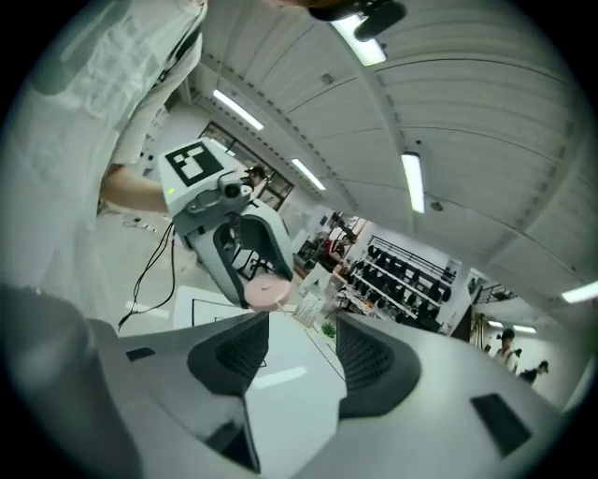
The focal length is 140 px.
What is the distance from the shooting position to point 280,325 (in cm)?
50.3

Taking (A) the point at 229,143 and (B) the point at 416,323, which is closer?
(B) the point at 416,323

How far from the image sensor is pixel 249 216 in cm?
16.6

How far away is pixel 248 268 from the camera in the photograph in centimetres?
254.5

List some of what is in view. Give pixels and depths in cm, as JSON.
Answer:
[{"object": "pink case", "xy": [265, 292], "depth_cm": 13.6}]

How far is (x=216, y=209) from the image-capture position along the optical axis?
14.3 cm

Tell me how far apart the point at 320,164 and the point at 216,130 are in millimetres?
3464

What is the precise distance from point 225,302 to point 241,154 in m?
4.946

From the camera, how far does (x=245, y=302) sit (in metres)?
0.129

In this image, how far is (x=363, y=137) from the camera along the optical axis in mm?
1752

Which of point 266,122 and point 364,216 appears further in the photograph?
point 364,216

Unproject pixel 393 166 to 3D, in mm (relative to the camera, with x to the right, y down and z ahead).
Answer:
(1508, -1264, 1914)

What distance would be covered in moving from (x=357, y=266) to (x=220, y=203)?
11.266ft

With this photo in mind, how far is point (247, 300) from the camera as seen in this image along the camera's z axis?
0.127 metres

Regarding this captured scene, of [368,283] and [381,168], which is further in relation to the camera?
[368,283]

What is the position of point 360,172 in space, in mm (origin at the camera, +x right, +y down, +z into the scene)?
(1219, -1498, 2663)

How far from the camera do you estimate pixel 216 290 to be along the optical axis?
61.57 inches

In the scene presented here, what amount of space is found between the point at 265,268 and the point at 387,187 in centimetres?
304.6
